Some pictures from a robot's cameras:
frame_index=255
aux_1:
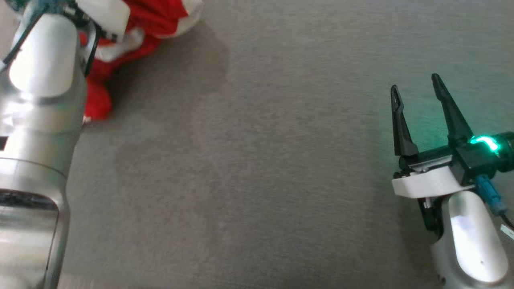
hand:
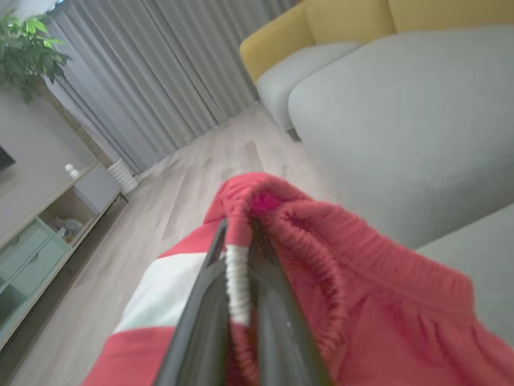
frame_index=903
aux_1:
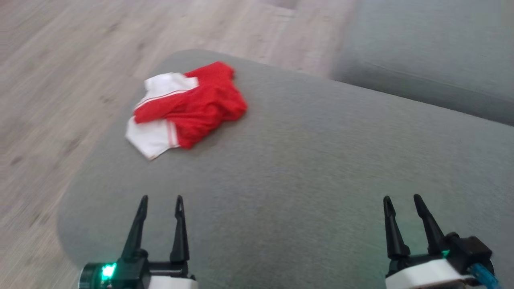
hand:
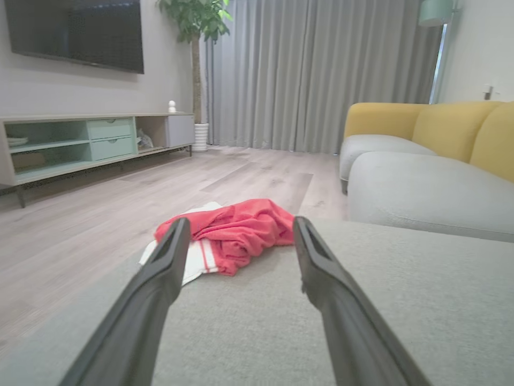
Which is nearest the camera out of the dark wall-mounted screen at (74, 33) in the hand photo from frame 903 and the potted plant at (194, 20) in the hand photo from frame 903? dark wall-mounted screen
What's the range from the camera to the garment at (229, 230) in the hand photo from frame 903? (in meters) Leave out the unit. 0.34
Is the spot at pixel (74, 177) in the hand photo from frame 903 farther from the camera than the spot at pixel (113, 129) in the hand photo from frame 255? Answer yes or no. no
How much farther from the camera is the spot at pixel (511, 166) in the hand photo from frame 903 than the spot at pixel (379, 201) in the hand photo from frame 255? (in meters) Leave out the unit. 0.60
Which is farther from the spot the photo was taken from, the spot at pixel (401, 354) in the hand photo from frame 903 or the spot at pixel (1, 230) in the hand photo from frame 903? spot at pixel (1, 230) in the hand photo from frame 903
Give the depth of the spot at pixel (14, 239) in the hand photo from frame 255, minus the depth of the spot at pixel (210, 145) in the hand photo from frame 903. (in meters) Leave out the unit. -2.66
